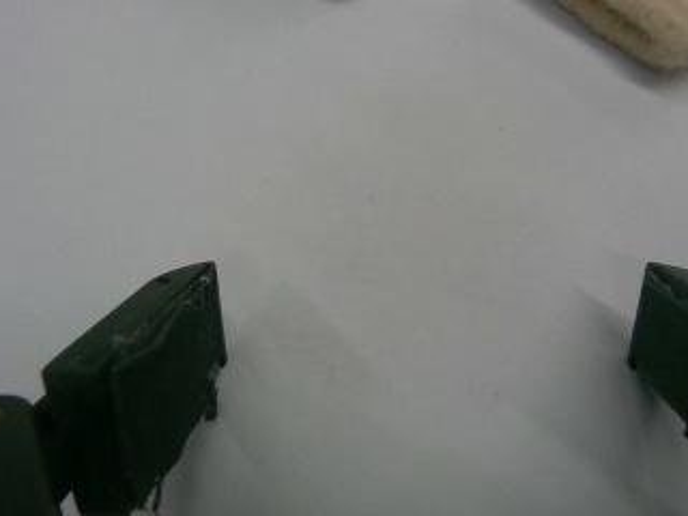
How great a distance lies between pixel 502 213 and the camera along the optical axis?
0.383 feet

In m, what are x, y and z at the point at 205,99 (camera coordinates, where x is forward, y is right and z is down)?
(0.142, -0.041, -0.047)

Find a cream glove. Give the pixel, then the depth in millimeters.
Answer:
(674,29), 120 millimeters

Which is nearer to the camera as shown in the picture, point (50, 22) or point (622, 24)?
point (622, 24)

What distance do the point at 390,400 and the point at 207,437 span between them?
0.127ft

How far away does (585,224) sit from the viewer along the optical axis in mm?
114

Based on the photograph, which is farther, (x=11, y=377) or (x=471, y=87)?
(x=471, y=87)

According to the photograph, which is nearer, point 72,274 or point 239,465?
point 239,465

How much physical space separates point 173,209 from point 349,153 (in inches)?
1.91

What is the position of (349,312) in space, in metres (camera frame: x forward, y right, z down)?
(0.109, 0.001, 0.013)

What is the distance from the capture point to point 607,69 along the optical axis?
13.6cm

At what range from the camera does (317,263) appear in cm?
11.5

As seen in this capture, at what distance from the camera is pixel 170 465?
0.07 m

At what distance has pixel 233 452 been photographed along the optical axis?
98 millimetres

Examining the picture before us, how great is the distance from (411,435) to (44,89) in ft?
0.48

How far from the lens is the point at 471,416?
0.317 ft

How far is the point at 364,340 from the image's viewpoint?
10.6cm
